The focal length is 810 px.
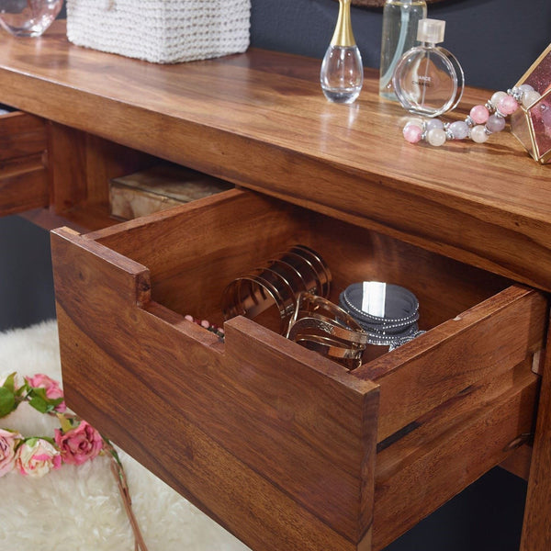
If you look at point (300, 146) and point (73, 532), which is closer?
point (300, 146)

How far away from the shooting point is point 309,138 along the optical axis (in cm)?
90

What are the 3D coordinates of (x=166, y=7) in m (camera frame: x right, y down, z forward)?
(-0.17, -0.41, 1.23)

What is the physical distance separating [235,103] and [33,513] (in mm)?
713

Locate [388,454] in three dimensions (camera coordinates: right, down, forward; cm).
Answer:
(9, 14, 66)

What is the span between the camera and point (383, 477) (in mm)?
637

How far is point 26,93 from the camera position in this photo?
1.21 meters

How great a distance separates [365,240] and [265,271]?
0.18 metres

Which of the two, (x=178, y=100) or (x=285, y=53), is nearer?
(x=178, y=100)

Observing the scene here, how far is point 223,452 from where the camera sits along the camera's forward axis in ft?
2.31

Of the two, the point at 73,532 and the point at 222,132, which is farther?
the point at 73,532

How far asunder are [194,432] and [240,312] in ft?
0.93

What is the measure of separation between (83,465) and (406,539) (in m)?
0.58

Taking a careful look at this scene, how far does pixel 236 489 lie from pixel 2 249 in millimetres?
1696

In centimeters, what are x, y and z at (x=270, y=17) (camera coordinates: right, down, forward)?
(-1, -45, 142)

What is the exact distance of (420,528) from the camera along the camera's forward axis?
4.59ft

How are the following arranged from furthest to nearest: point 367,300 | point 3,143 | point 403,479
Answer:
1. point 3,143
2. point 367,300
3. point 403,479

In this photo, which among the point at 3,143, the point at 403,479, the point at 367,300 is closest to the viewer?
the point at 403,479

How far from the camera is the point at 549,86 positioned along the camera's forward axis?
0.85m

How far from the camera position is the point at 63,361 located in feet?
2.93

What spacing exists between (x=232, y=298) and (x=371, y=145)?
26 centimetres

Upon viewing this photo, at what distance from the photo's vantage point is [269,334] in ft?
2.09

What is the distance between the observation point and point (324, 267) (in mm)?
1026
